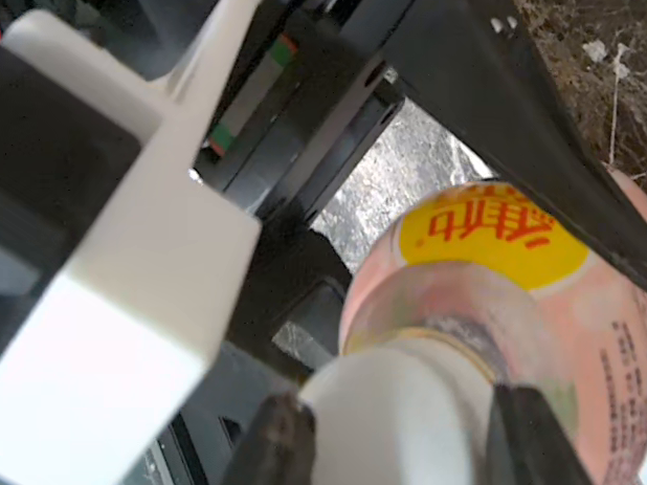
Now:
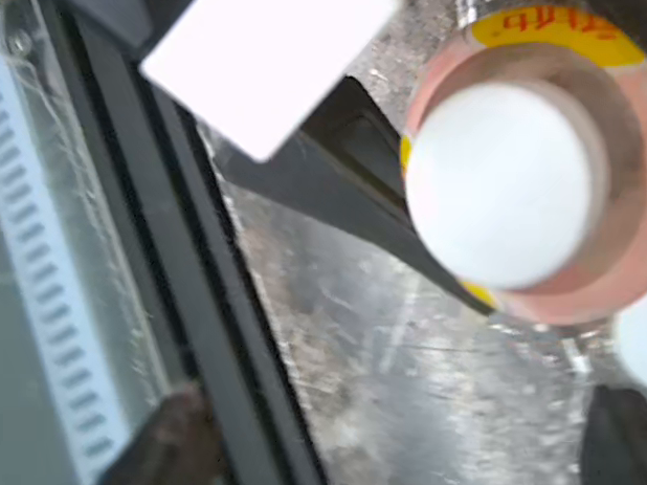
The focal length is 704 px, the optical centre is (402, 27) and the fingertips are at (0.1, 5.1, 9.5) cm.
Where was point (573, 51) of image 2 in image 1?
[494, 272]
